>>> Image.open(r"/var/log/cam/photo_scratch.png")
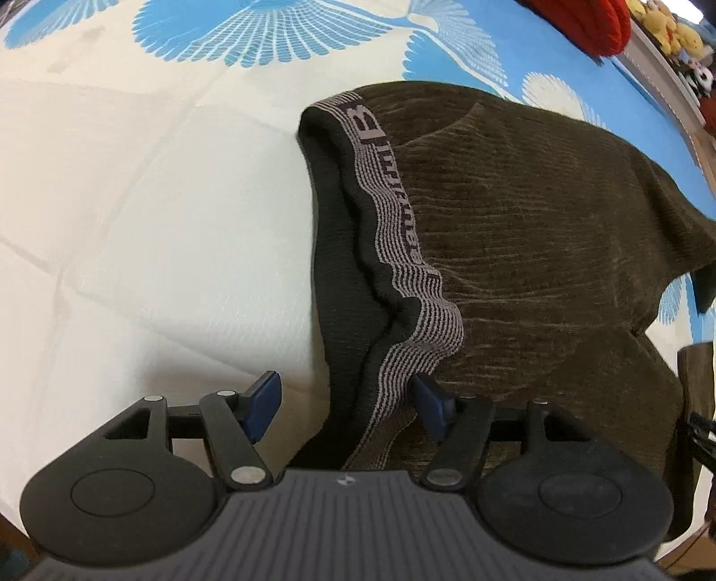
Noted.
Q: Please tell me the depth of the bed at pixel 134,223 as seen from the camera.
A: 19.0 cm
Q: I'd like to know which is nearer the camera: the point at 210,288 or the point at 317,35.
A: the point at 210,288
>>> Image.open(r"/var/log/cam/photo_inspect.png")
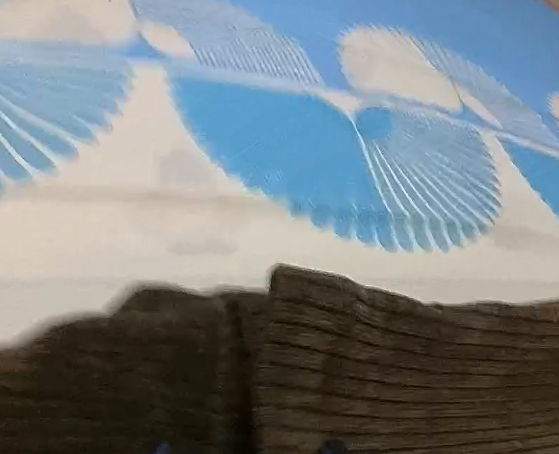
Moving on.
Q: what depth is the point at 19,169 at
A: 24.0 cm
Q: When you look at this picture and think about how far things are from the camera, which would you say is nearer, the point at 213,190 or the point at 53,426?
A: the point at 53,426
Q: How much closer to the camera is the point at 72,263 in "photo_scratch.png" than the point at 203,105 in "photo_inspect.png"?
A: 15.1 cm
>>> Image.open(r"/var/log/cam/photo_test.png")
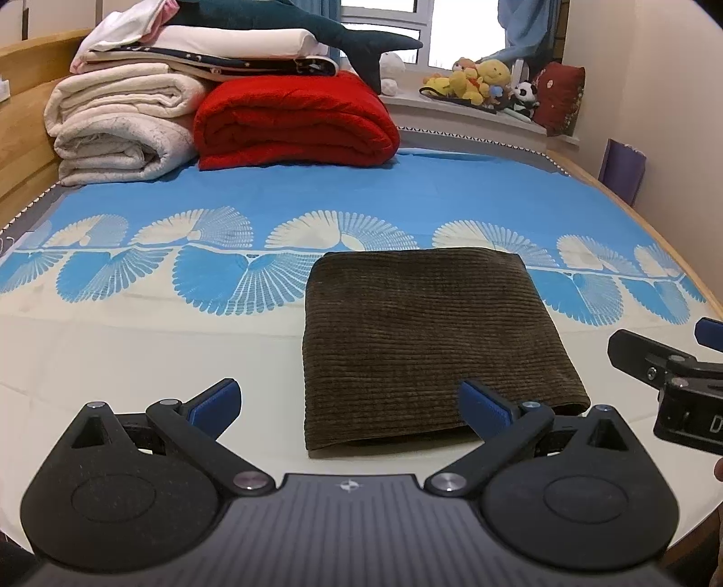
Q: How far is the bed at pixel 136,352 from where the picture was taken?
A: 39.1 cm
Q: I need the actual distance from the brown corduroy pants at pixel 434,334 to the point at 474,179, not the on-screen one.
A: 75.9 cm
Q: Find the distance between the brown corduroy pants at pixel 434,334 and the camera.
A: 38.6 cm
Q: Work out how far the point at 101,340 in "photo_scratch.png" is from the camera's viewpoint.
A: 17.0 cm
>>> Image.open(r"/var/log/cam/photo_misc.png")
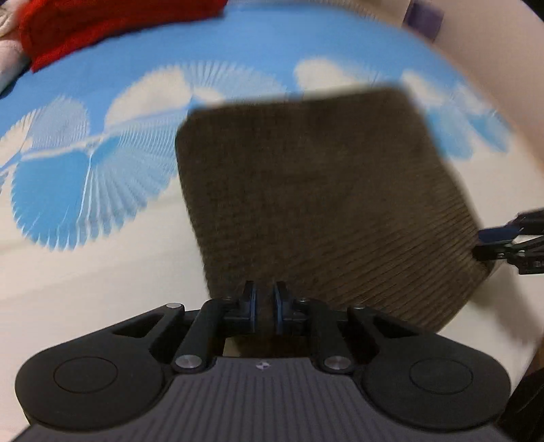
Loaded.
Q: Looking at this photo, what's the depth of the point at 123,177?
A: 26.1 cm
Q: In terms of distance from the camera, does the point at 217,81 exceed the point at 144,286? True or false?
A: true
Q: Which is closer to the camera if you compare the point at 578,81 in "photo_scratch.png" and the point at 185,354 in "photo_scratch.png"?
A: the point at 185,354 in "photo_scratch.png"
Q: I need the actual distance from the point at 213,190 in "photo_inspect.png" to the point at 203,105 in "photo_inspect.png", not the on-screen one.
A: 7.7 cm
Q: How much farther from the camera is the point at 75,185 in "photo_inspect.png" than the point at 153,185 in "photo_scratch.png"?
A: 4.7 cm
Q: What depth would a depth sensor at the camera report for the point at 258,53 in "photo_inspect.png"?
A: 39.7 cm
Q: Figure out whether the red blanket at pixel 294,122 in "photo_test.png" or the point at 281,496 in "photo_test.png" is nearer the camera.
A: the point at 281,496 in "photo_test.png"
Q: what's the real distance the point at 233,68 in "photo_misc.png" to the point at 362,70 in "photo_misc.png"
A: 31.3 cm
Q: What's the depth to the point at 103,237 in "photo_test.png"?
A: 60.9 cm
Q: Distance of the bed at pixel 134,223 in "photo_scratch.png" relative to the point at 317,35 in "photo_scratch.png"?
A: 25.7 cm
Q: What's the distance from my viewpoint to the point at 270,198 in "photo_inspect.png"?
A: 28.4 cm
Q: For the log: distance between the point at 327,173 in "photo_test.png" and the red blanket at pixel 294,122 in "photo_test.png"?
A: 17.5 cm
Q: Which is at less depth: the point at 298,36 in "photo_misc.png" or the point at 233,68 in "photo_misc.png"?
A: the point at 233,68 in "photo_misc.png"
